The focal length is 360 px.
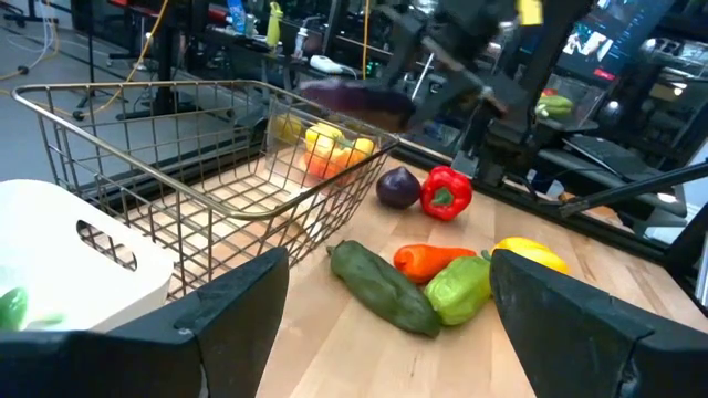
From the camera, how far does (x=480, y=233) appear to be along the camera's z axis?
21.57 inches

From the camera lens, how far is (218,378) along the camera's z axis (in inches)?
2.58

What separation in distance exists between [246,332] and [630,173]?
3.715 ft

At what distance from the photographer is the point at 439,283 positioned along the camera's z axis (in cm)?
34.3

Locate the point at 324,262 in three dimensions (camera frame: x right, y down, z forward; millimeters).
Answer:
(-34, 64, 380)

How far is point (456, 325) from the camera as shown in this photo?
35.1cm

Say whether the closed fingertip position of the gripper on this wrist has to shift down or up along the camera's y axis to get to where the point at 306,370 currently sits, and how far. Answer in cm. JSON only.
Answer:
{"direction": "down", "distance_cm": 10.3}

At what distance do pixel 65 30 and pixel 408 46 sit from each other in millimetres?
4770

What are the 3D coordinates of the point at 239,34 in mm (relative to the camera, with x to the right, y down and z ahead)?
(-727, -1035, 2199)

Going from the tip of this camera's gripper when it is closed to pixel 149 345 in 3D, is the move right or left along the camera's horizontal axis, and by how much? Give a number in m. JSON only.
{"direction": "left", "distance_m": 0.037}

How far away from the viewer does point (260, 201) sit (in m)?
0.44

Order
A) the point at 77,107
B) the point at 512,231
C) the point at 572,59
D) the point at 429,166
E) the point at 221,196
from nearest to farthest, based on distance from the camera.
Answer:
1. the point at 221,196
2. the point at 512,231
3. the point at 429,166
4. the point at 572,59
5. the point at 77,107

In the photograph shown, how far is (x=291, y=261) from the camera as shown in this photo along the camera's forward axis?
0.36m

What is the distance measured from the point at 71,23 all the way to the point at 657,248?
4.98 meters

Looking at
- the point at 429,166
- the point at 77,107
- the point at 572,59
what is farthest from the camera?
the point at 77,107

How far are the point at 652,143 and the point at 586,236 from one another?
12.226 feet

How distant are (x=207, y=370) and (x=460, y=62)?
1.166 feet

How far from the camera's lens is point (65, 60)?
3.23m

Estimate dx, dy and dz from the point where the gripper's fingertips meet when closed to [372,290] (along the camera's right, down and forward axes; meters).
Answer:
(0.004, 0.064, 0.227)

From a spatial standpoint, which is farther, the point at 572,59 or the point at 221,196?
the point at 572,59

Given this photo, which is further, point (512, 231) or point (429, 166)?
point (429, 166)

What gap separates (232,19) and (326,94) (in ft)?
7.78

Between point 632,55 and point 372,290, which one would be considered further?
point 632,55

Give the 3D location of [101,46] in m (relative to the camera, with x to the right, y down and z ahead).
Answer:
(-2.617, -1.589, 3.622)

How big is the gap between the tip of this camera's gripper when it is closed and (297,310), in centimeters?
21.9

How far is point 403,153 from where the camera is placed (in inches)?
30.03

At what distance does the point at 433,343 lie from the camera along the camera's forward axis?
0.32m
